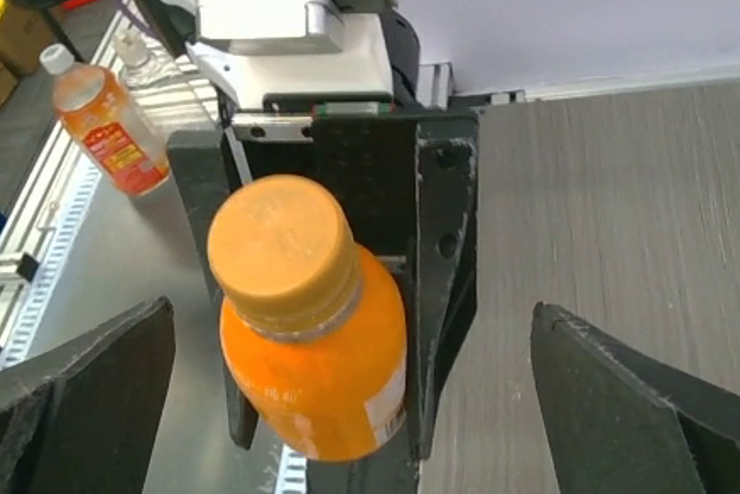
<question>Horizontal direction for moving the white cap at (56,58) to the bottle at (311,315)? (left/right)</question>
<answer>right</answer>
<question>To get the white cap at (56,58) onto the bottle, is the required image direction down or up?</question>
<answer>down</answer>
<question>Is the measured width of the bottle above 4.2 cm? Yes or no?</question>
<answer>yes</answer>
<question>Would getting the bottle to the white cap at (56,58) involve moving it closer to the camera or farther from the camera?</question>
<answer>farther</answer>
